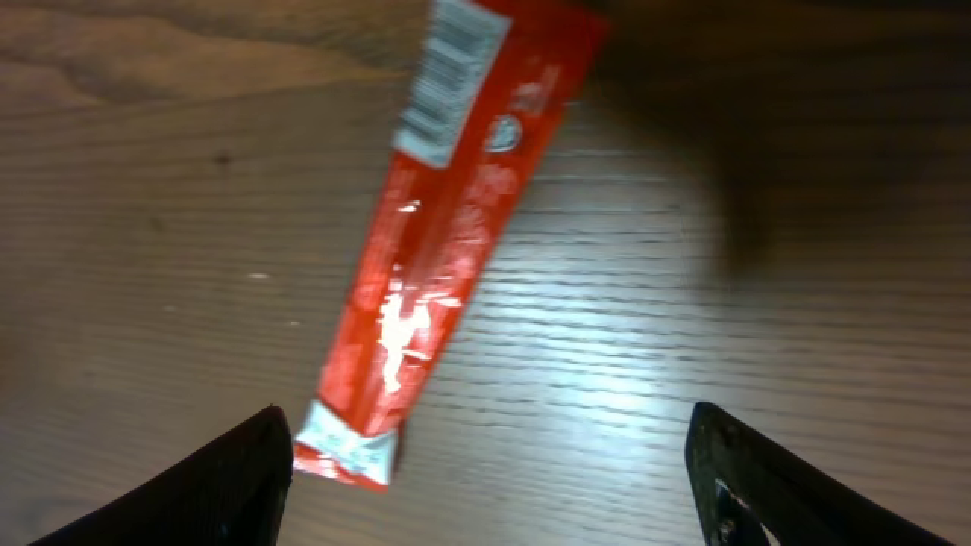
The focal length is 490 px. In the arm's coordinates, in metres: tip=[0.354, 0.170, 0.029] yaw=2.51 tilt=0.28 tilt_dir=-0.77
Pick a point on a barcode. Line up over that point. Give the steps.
Barcode: at (463, 44)
Going straight down, the gripper lands at: (524, 344)
Gap right in the image ≈ -0.013 m
Gap up in the image ≈ 0.074 m
Image right, in the arm's axes = (cos(yaw), sin(yaw)) = (cos(2.51), sin(2.51)) = (-0.807, 0.590)
Image up, in the arm's axes = (-sin(yaw), cos(yaw)) = (-0.590, -0.807)
Move = gap right × image right + gap up × image up = -0.013 × (-0.807, 0.590) + 0.074 × (-0.590, -0.807) = (-0.033, -0.067) m
Goal = tip + move = (0.354, 0.170) + (-0.033, -0.067) = (0.321, 0.103) m
Distance to move = √((-0.033)² + (-0.067)²) = 0.075 m
Lined up before the move (within 0.02 m)? 0.075 ≥ 0.02, so no
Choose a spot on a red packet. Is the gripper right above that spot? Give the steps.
Red packet: at (510, 47)
Going straight down, the gripper lands at: (524, 344)
Gap right in the image ≈ -0.003 m
Gap up in the image ≈ 0.072 m
Image right, in the arm's axes = (cos(yaw), sin(yaw)) = (cos(2.51), sin(2.51)) = (-0.807, 0.590)
Image up, in the arm's axes = (-sin(yaw), cos(yaw)) = (-0.590, -0.807)
Move = gap right × image right + gap up × image up = -0.003 × (-0.807, 0.590) + 0.072 × (-0.590, -0.807) = (-0.040, -0.060) m
Goal = tip + move = (0.354, 0.170) + (-0.040, -0.060) = (0.314, 0.110) m
Distance to move = √((-0.040)² + (-0.060)²) = 0.072 m
Lined up (within 0.02 m)? 0.072 ≥ 0.02, so no
